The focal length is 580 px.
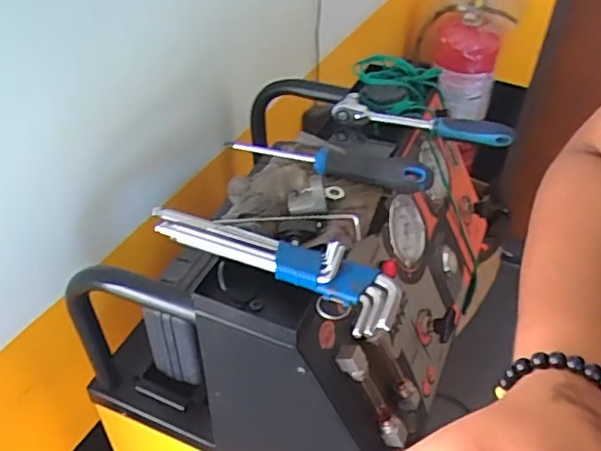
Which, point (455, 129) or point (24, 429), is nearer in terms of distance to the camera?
point (455, 129)

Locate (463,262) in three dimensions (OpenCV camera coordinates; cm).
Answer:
(19.9, 4.5, 72.3)

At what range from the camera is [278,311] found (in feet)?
1.528

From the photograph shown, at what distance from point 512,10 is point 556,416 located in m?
1.283

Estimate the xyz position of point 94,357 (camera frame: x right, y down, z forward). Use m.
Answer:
(-0.227, 0.145, 0.634)

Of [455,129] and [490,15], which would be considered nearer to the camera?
[455,129]

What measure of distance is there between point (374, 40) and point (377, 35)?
0.012 m

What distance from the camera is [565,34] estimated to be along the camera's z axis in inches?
55.61

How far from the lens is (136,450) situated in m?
0.883

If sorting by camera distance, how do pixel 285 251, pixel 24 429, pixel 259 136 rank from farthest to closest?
pixel 259 136 > pixel 24 429 > pixel 285 251

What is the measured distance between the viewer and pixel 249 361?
480mm

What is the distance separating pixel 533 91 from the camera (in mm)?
1503

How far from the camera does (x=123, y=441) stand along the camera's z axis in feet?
2.832

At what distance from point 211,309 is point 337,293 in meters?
0.099

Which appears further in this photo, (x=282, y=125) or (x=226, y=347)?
(x=282, y=125)

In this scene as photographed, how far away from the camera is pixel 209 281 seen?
1.543 feet

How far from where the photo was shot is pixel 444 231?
686 mm

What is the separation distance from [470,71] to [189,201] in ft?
2.774

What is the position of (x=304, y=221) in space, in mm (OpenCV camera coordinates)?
(3, -3, 502)

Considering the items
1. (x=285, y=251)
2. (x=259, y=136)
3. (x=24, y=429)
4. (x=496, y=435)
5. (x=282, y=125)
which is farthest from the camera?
(x=282, y=125)

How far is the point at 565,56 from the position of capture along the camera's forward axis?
1.449 metres

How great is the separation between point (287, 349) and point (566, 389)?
0.810 feet

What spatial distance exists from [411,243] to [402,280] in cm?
4.7
